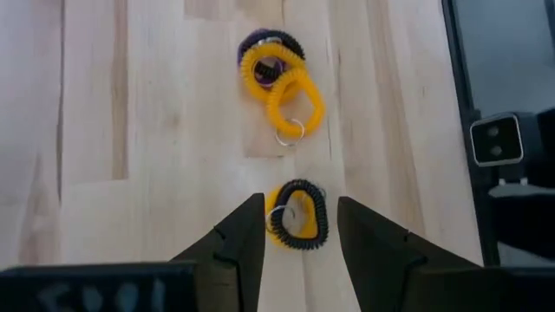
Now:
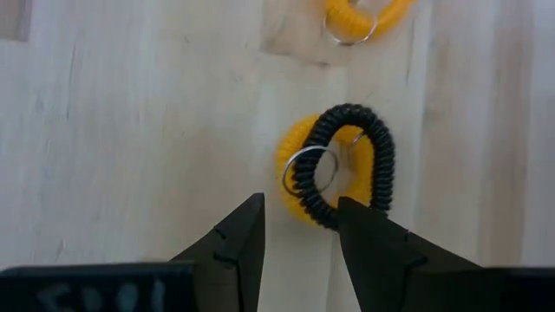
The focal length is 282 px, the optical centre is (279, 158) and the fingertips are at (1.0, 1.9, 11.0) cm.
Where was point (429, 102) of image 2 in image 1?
[347, 164]
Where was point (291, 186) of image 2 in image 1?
[271, 228]
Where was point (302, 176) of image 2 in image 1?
[276, 223]
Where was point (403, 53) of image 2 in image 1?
[325, 140]
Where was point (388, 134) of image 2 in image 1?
[318, 193]
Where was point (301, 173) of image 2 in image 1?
[275, 221]
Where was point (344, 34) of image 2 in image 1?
[288, 138]
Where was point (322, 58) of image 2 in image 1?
[278, 153]
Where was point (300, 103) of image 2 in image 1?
[269, 181]
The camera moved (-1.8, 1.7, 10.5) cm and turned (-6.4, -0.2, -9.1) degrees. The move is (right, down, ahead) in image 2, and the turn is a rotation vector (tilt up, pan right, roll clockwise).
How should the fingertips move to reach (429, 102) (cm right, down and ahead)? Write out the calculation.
In image 1: (347, 164)
Lens distortion: small
Corrected for the turn = (347, 164) rotated by (6.4, 0.2, 9.1) degrees = (349, 143)
Parallax in x = 349 - 429 = -80 px
Pixels from centre = 349 - 279 = 70 px
Depth = (focal length * move right - pixels from centre * move ahead) / parallax = (282 * (-1.8) - 70 * 10.5) / (-80) = (-507.6 - 735) / (-80) = -1242.6 / (-80) = 15.5 cm
Right of the camera = (x - centre x) * depth / focal length = (429 - 279) * 15.5 / 282 = 8.2 cm
Down from the camera = (y - centre y) * depth / focal length = (102 - 158) * 15.5 / 282 = -3.1 cm
From the fingertips = (right, down, depth) - fingertips = (8.2, -3.1, 15.5) - (1.0, 1.9, 11.0) = (7.2, -5.0, 4.5) cm
If I closed now, would that point be between the fingertips? no
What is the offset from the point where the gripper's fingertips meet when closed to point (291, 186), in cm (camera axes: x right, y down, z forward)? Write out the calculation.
In image 1: (271, 228)
Lens distortion: small, but the shift is too small to rely on once the turn is undone
Estimated depth ~ 11.9 cm
Right of the camera = (x - centre x) * depth / focal length = (291 - 279) * 11.9 / 282 = 0.5 cm
Down from the camera = (y - centre y) * depth / focal length = (186 - 158) * 11.9 / 282 = 1.2 cm
From the fingertips = (right, down, depth) - fingertips = (0.5, 1.2, 11.9) - (1.0, 1.9, 11.0) = (-0.5, -0.7, 0.9) cm
If I closed now, would that point be between the fingertips? maybe
